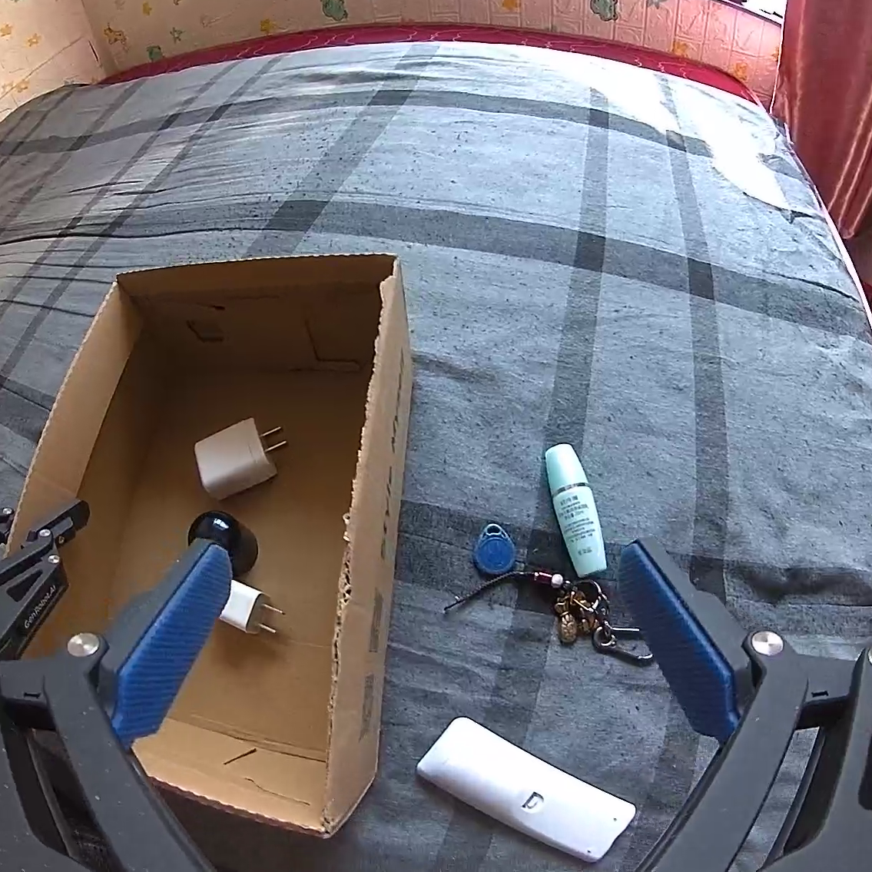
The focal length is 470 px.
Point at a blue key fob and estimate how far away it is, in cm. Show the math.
Position in the image: (494, 550)
Edges: (482, 528), (503, 574)
Size in the image = √((503 - 482)² + (574 - 528)²) = 51 px
Physical size ≈ 3.2 cm
Depth = focal length · physical size / size in the image = 470 · 3.2 / 51 = 29.5 cm
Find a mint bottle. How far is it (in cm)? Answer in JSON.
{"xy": [575, 506], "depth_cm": 27.6}
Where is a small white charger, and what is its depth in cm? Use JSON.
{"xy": [244, 607], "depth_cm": 24.8}
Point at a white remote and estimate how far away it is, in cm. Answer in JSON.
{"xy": [525, 787], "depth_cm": 19.6}
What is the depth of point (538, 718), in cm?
23.0
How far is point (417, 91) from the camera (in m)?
0.596
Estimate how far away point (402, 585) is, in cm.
27.9
